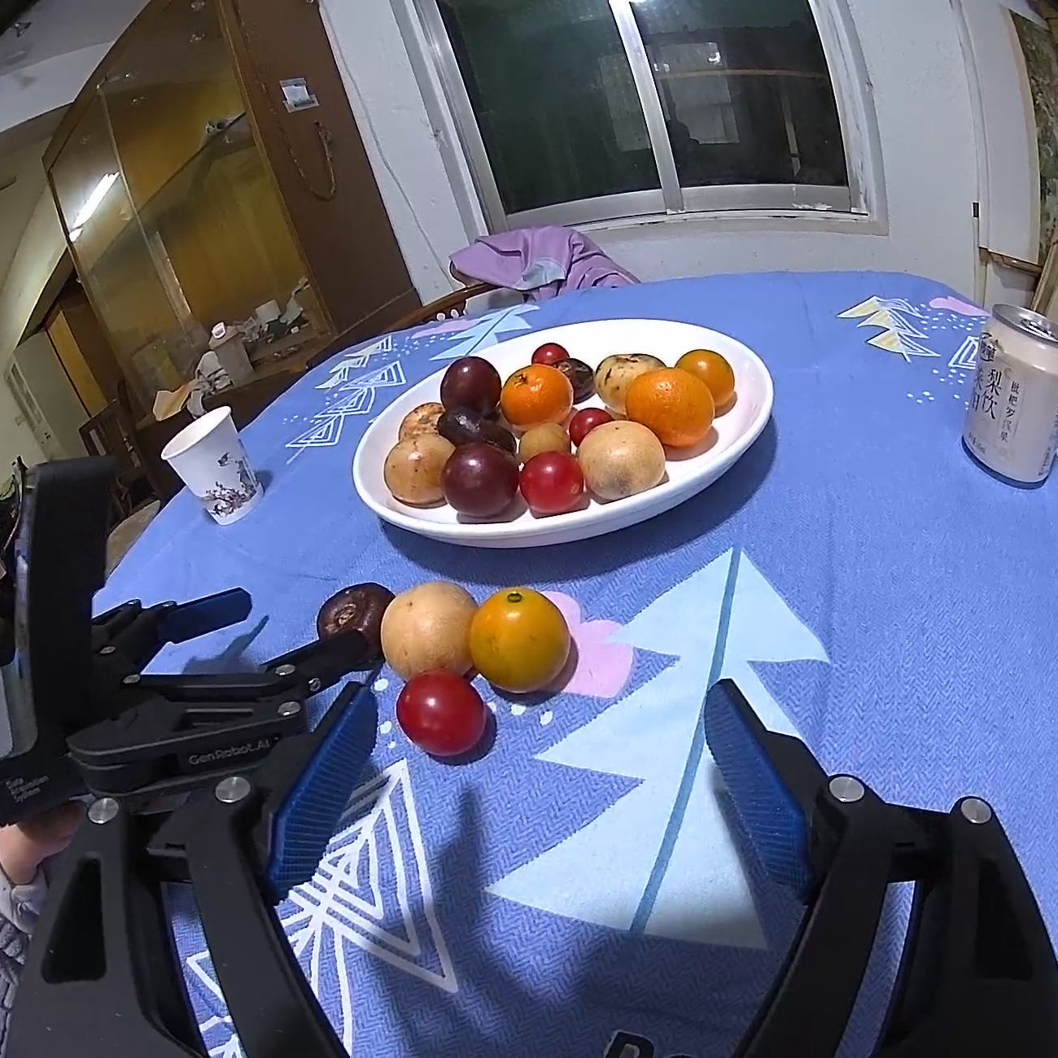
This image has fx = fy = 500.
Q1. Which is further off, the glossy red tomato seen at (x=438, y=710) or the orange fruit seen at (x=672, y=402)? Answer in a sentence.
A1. Between the glossy red tomato seen at (x=438, y=710) and the orange fruit seen at (x=672, y=402), the more distant from the lens is the orange fruit.

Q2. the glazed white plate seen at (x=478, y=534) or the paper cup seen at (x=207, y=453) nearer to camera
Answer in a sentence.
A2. The nearer to the camera, of the glazed white plate seen at (x=478, y=534) and the paper cup seen at (x=207, y=453), is the glazed white plate.

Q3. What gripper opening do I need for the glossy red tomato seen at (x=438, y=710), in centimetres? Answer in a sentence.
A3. The real-world width of the glossy red tomato seen at (x=438, y=710) is close to 3.2 cm.

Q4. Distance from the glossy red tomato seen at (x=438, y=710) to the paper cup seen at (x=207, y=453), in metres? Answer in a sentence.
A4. The distance from the paper cup seen at (x=207, y=453) to the glossy red tomato seen at (x=438, y=710) is 0.311 m.

